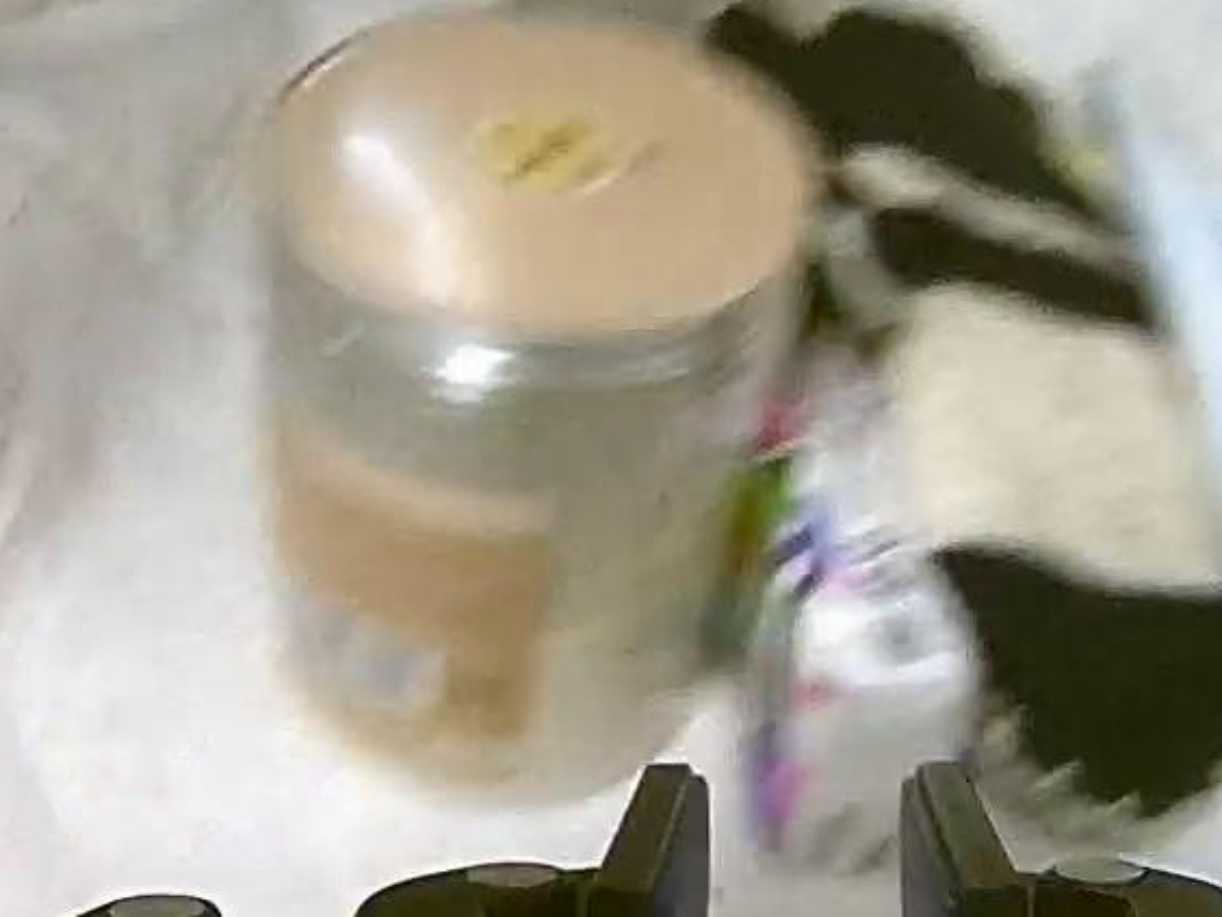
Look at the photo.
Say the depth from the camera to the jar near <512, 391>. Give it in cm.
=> 19.2
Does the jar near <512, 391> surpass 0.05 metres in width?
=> Yep.
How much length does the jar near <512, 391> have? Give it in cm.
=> 11.9
